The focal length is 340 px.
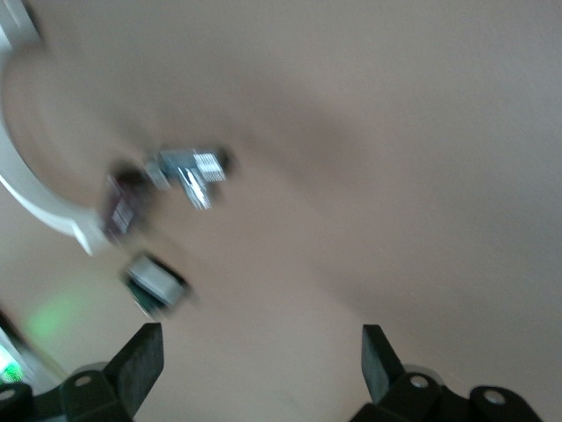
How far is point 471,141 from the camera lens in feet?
0.617

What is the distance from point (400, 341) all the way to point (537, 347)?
9.1 cm

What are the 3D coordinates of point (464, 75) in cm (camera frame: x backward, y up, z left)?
(-17.4, 7.2, -9.4)

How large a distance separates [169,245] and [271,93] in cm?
17.0

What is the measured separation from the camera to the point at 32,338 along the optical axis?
495 mm

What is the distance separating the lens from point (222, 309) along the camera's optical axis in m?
0.324

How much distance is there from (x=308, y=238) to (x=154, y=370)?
0.466 feet

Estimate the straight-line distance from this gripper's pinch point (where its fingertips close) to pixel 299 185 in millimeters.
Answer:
111

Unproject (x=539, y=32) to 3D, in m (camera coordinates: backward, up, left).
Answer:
(-0.158, 0.085, -0.119)

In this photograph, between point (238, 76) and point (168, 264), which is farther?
point (168, 264)

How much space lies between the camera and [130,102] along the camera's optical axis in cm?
24.8

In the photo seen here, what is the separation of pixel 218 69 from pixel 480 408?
213mm

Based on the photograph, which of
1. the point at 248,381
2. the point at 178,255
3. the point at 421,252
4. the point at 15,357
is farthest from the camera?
the point at 15,357

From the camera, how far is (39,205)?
30.7cm

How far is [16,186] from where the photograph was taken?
30.7cm

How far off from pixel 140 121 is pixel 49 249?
0.723ft

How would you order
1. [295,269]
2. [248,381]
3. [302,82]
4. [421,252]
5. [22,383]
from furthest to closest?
1. [248,381]
2. [295,269]
3. [421,252]
4. [302,82]
5. [22,383]

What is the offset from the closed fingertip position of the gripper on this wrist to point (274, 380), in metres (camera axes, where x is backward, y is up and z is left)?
(-0.188, -0.110, -0.001)

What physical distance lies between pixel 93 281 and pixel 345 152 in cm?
31.7

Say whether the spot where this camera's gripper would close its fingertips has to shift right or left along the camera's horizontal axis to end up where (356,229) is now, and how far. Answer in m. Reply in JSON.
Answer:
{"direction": "right", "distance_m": 0.061}

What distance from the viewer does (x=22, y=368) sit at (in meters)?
0.535

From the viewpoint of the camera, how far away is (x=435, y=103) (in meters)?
0.185

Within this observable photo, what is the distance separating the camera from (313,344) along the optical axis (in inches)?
12.09

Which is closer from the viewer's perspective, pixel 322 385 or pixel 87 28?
pixel 87 28

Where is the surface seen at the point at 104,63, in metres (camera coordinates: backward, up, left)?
(-0.239, 0.107, 0.128)

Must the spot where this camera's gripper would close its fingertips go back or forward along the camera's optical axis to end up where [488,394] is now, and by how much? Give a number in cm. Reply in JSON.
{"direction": "back", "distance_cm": 6.7}

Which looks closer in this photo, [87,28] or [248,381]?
[87,28]
